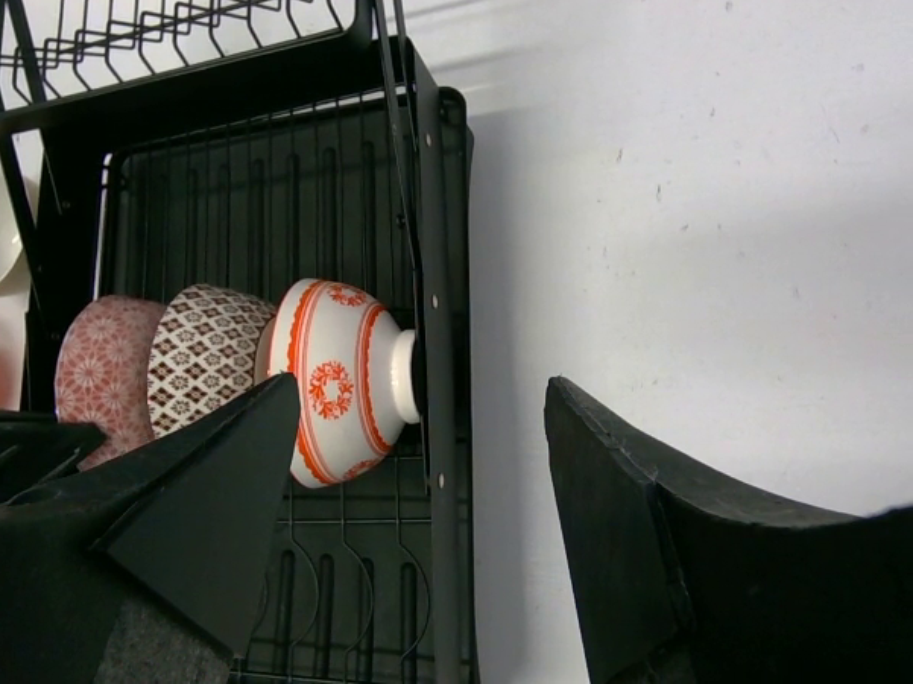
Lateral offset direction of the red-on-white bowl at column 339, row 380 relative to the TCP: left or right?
left
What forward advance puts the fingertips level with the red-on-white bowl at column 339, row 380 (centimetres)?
7.5 cm
